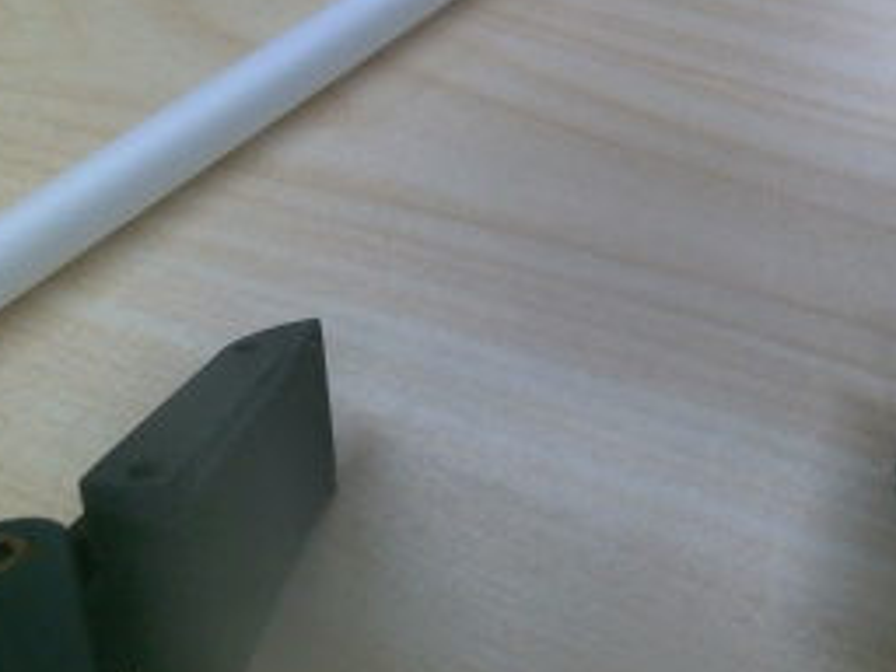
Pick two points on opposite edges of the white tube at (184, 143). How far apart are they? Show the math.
Real size: about 1.1 cm
Endpoints: (163, 111), (202, 169)
Size in pixels = sqrt((202 - 163)^2 + (169 - 111)^2) = 70 px
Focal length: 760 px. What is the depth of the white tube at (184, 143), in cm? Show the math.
Depth = focal length * real size / size in pixels = 760 * 1.1 / 70 = 11.9 cm
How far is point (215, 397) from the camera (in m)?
0.072
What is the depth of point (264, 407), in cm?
7.3
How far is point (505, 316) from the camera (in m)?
0.118
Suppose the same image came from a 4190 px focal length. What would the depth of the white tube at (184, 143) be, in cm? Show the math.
Depth = focal length * real size / size in pixels = 4190 * 1.1 / 70 = 65.8 cm
